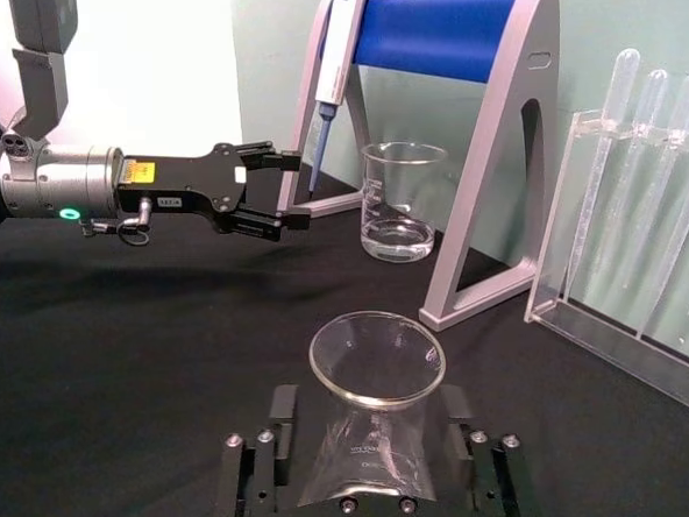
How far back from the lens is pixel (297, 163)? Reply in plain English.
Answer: Pixel (297, 163) is at a depth of 418 mm.
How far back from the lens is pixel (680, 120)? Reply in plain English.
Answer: Pixel (680, 120) is at a depth of 302 mm.
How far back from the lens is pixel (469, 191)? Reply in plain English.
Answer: Pixel (469, 191) is at a depth of 371 mm.
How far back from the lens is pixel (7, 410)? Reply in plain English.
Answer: Pixel (7, 410) is at a depth of 316 mm.
